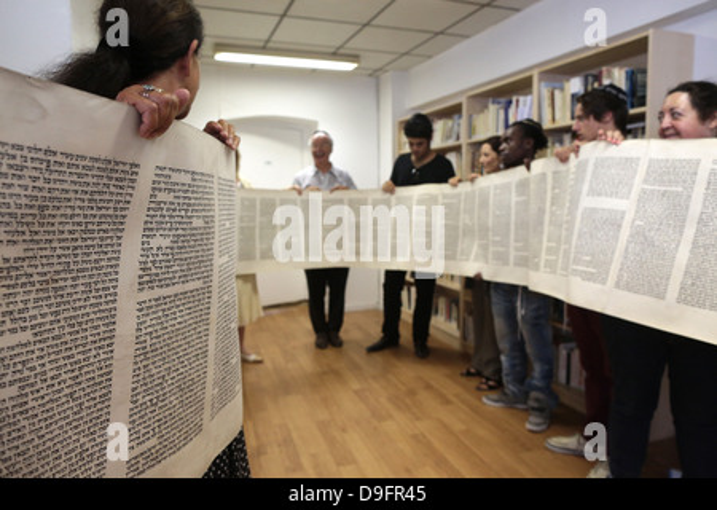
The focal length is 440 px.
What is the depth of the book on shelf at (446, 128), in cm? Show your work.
Endpoints: (460, 114), (435, 145)
Physical span ≈ 36.2 cm
Apparent span = √((460 - 435)² + (145 - 114)²) = 40 px
Depth = focal length × physical span / apparent span = 440 × 36.2 / 40 = 398.2 cm
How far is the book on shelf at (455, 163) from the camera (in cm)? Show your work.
Endpoints: (448, 151), (461, 175)
Physical span ≈ 24.0 cm
Apparent span = √((461 - 448)² + (175 - 151)²) = 27 px
Depth = focal length × physical span / apparent span = 440 × 24.0 / 27 = 391.1 cm
